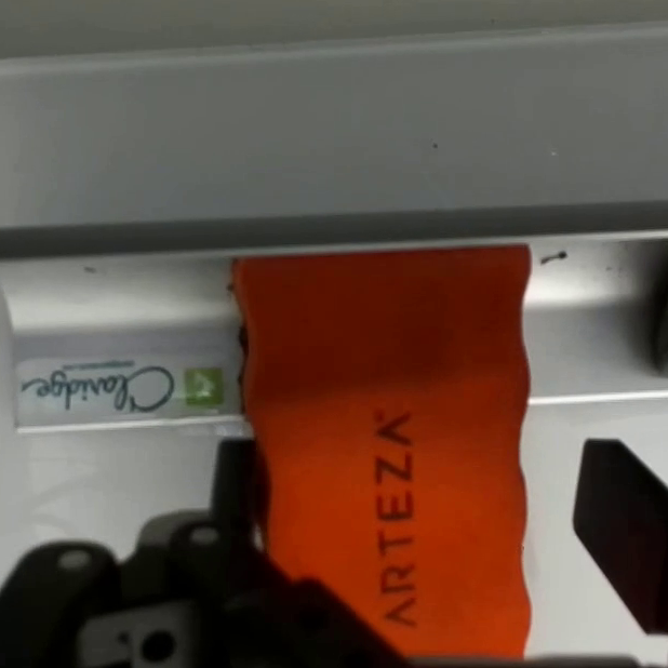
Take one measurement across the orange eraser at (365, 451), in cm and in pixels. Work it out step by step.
Actual size ~ 5.2 cm
Endpoints: (258, 452), (518, 451)
Size in pixels = sqrt((518 - 258)**2 + (452 - 451)**2) = 260 px
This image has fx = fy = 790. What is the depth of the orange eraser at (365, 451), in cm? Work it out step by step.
Distance = focal length * actual size / size in pixels = 790 * 5.2 / 260 = 15.8 cm
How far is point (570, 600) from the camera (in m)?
0.216
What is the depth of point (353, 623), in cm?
9.4
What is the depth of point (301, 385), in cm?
15.1
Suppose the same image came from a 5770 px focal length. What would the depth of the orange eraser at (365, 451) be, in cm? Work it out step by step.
Distance = focal length * actual size / size in pixels = 5770 * 5.2 / 260 = 115.4 cm
